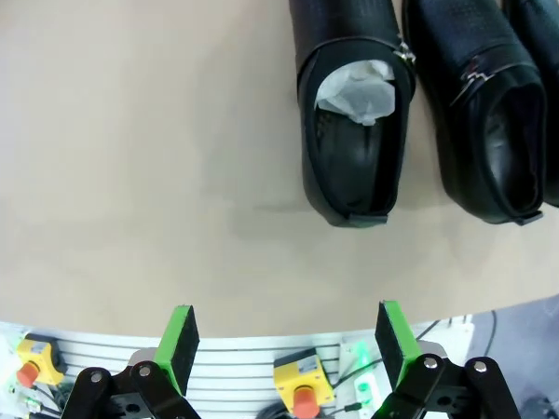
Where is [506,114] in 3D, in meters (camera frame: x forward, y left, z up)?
(0.231, -0.190, 0.081)

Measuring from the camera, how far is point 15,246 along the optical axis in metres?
0.306

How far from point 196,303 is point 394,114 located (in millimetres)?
254

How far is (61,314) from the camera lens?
32.9 cm

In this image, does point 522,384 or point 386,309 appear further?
point 522,384

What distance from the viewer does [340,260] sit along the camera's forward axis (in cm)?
31.9

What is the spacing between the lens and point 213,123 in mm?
282

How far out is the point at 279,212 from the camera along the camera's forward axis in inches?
11.99

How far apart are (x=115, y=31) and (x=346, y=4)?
20.5 cm

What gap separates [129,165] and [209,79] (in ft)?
0.350

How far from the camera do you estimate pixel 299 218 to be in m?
0.306

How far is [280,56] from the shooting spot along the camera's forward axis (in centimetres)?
26.9

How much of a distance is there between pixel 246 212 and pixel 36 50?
0.913ft

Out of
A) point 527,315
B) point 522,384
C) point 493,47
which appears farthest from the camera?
point 522,384

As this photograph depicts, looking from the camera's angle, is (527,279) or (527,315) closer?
(527,279)

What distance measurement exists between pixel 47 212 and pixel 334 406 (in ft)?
1.723

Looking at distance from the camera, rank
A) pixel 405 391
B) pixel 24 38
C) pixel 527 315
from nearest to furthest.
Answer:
pixel 405 391 → pixel 24 38 → pixel 527 315

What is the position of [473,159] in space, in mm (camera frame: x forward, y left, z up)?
(225, -146, 38)

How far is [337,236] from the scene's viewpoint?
31.2cm

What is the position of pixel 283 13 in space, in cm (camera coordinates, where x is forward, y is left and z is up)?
(25.8, -0.3, 16.9)

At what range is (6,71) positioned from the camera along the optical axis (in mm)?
255

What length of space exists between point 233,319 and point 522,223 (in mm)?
283

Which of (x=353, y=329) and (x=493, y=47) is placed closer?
(x=493, y=47)
